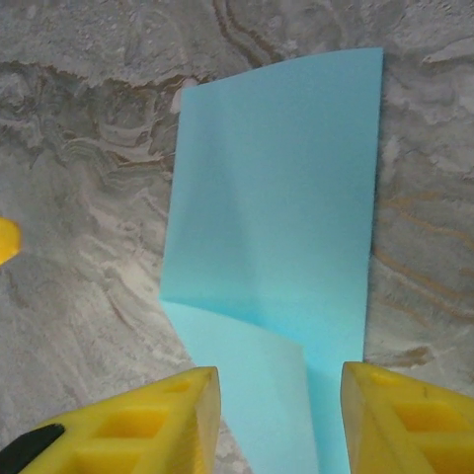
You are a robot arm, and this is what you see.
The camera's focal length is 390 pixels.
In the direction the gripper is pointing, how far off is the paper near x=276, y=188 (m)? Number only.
0.082
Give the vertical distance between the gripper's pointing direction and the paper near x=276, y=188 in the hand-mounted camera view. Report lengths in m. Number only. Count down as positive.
-0.023
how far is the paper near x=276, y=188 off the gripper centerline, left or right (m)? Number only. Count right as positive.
-0.001
